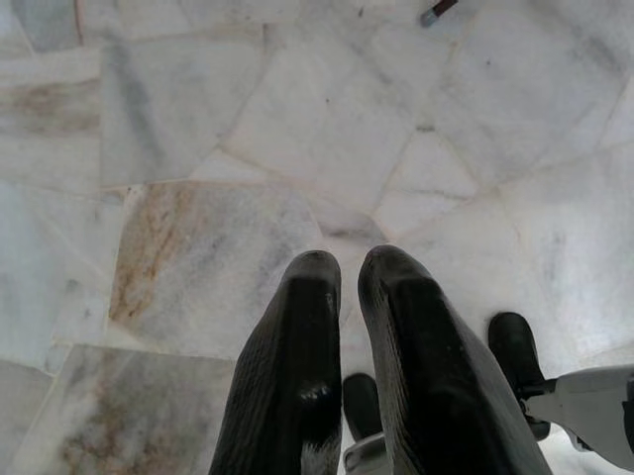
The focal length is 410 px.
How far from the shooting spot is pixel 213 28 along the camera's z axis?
0.825 meters

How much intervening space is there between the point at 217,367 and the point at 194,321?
89 mm

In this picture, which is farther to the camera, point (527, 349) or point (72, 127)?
point (72, 127)

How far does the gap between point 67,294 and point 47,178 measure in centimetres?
24.2

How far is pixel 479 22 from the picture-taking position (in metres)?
0.770

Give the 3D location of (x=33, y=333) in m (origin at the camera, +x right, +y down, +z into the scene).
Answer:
(-0.516, 0.166, 0.713)

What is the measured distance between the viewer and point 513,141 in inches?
28.39

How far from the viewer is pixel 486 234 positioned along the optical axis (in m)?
0.693

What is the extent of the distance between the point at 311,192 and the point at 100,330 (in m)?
0.448

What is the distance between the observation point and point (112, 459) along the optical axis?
0.667 m

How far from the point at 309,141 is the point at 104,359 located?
1.754ft

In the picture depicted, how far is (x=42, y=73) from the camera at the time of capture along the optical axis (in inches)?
33.04

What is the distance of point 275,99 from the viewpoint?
2.525 feet

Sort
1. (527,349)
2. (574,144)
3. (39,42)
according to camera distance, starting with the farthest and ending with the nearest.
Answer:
(39,42) > (574,144) > (527,349)

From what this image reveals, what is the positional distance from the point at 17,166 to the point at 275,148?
1.735 ft

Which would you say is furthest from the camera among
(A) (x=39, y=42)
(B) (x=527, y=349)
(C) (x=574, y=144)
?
(A) (x=39, y=42)

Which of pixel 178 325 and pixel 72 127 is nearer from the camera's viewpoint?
pixel 178 325

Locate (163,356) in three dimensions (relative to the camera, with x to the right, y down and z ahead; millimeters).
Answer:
(-272, 201, 691)

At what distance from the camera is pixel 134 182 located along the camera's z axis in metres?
0.757

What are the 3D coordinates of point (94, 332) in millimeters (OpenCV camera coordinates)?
(-402, 163, 706)

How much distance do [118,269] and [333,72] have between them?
547 millimetres

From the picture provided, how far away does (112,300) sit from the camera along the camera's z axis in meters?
0.715

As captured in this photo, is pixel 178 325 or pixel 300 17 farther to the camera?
pixel 300 17
